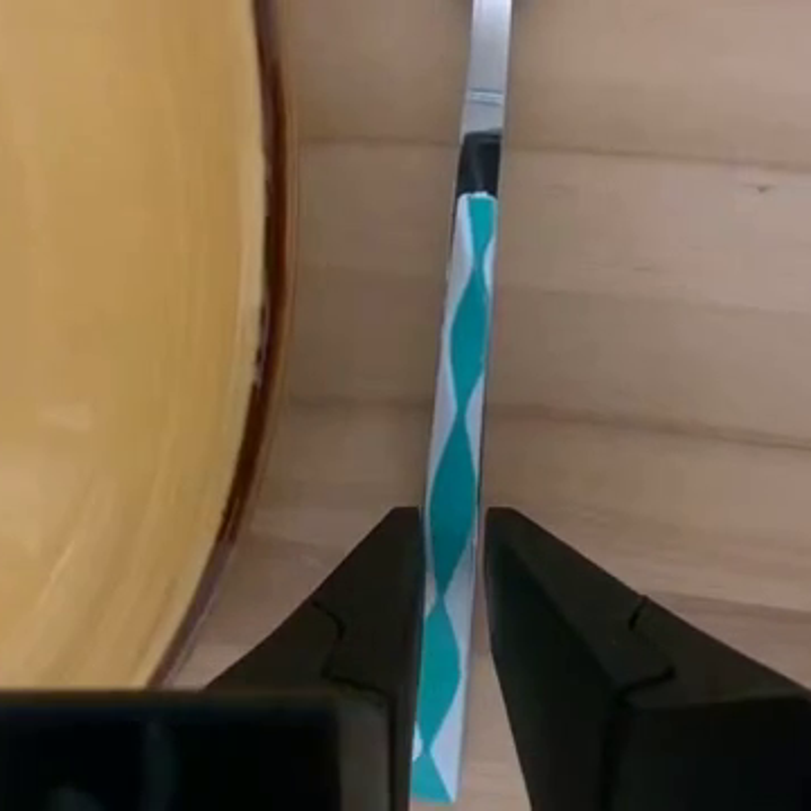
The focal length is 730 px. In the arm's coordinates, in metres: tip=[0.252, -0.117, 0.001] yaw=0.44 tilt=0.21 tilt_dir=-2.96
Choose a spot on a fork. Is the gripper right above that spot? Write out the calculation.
Fork: pixel (453, 406)
Where the gripper would land: (464, 528)
Offset right in the picture ≈ -0.003 m
Offset up in the picture ≈ 0.017 m
Picture right, in the arm's axes = (cos(yaw), sin(yaw)) = (cos(0.44), sin(0.44)) = (0.905, 0.426)
Picture up, in the arm's axes = (-sin(yaw), cos(yaw)) = (-0.426, 0.905)
Move = offset right × picture right + offset up × picture up = -0.003 × (0.905, 0.426) + 0.017 × (-0.426, 0.905) = (-0.010, 0.014) m
Goal = tip + move = (0.252, -0.117) + (-0.010, 0.014) = (0.242, -0.103) m
Length of the move = √((-0.010)² + 0.014²) = 0.017 m
Lined up (within 0.02 m)? 0.017 < 0.02, so yes
